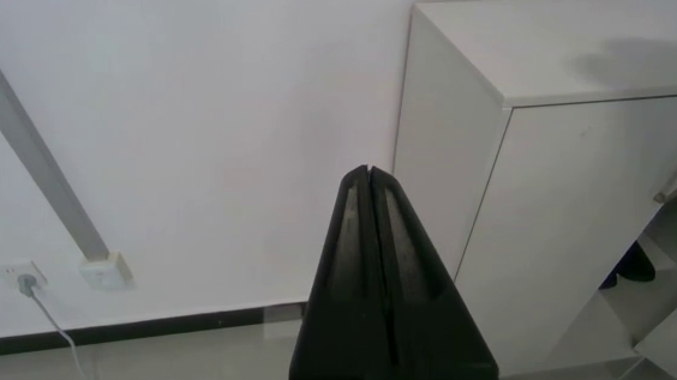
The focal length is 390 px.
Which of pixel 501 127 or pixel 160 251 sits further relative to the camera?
pixel 160 251

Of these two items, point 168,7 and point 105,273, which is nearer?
point 168,7

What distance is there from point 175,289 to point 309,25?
58.3cm

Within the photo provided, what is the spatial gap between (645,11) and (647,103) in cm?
23.1

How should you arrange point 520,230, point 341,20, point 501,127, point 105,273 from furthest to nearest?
point 105,273, point 341,20, point 520,230, point 501,127

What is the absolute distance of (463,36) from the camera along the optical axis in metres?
0.417

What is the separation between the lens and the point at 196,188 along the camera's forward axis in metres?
0.655

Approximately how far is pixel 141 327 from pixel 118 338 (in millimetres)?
64

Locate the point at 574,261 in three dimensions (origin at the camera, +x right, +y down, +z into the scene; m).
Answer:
(0.302, 0.092, 0.503)

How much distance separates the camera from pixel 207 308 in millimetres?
858

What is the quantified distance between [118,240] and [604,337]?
975mm

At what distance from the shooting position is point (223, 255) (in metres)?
0.765

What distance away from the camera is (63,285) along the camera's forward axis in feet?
2.441

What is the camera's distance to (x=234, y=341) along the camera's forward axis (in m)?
0.893

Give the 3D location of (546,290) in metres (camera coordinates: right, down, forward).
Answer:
(0.287, 0.139, 0.543)

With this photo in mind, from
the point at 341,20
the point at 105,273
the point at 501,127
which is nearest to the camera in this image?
the point at 501,127

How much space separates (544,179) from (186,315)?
77.0 centimetres

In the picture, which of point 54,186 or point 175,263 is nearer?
point 54,186

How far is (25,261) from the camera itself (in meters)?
0.694

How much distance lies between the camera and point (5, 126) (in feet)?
1.710

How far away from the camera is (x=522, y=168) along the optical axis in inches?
14.51

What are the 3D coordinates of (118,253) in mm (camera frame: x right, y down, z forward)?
(-401, 116, 713)

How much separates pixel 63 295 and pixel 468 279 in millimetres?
757
